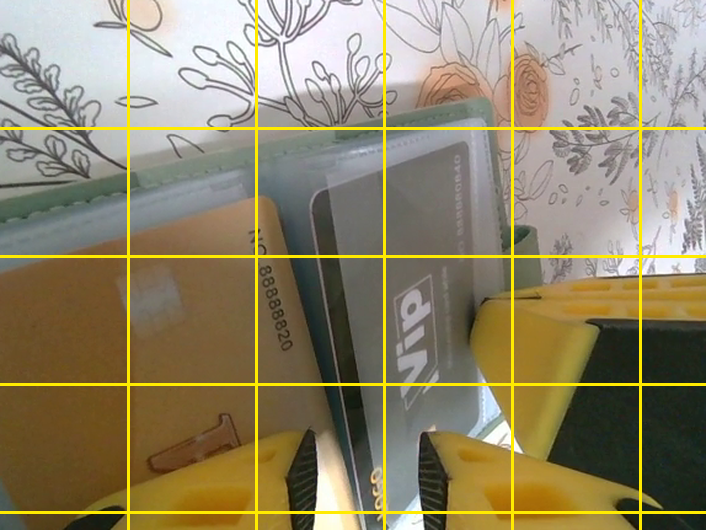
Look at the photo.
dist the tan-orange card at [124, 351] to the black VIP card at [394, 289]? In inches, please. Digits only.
2.1

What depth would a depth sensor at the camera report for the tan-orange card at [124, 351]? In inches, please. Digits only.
2.8

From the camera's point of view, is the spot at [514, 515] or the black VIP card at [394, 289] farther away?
black VIP card at [394, 289]

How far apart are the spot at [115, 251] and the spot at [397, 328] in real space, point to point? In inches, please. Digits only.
2.3

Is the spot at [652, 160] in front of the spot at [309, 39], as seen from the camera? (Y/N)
N

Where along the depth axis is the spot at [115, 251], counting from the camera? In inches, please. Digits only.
2.8

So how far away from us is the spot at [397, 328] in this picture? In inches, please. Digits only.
4.2

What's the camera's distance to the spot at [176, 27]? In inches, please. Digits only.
3.5

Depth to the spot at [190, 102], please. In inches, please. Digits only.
3.6

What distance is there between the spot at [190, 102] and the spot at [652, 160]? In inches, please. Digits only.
9.5

